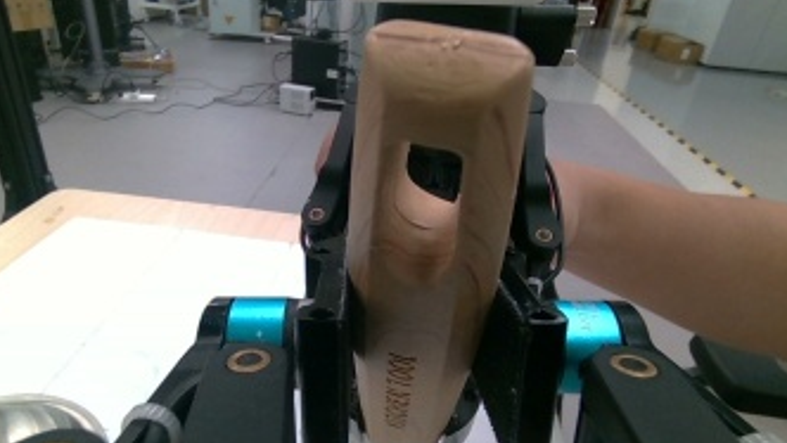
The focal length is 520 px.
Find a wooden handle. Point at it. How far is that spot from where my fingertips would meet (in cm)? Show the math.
Where the fingertips would meet: at (407, 284), depth ≈ 11.2 cm
Wooden handle: at (446, 79), depth ≈ 7.0 cm
Ahead = object depth - fingertip depth = 7.0 - 11.2 = -4.2 cm
Right of the fingertips ≈ 0.1 cm
Down from the fingertips ≈ -3.0 cm
Total distance = √(ahead² + right² + down²) = √((-4.2)² + 0.1² + (-3.0)²) = 5.2 cm
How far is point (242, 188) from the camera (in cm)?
215.5
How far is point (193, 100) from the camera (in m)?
3.164
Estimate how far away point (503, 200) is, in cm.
7.8
